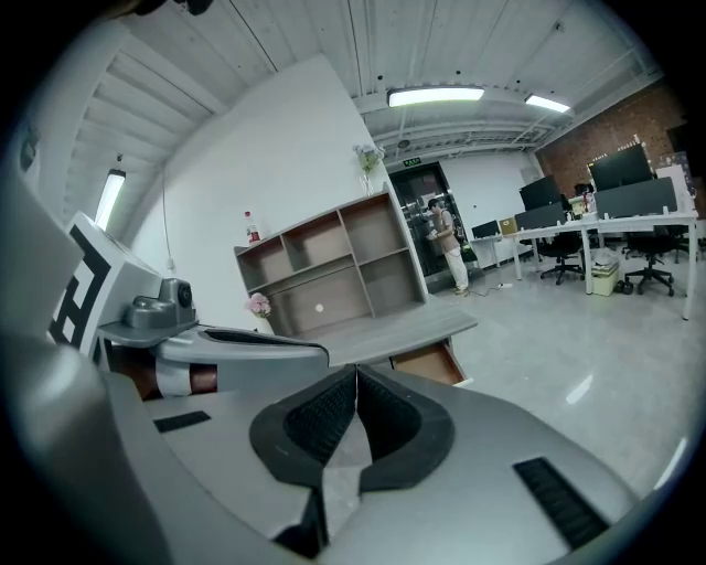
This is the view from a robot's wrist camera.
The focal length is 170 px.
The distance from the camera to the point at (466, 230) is 321 cm.
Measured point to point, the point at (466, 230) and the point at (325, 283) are 364 cm apart.
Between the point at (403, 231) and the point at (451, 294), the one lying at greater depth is the point at (451, 294).
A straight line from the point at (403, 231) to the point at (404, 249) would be 9 cm long.
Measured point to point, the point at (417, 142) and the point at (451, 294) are 293 cm apart.
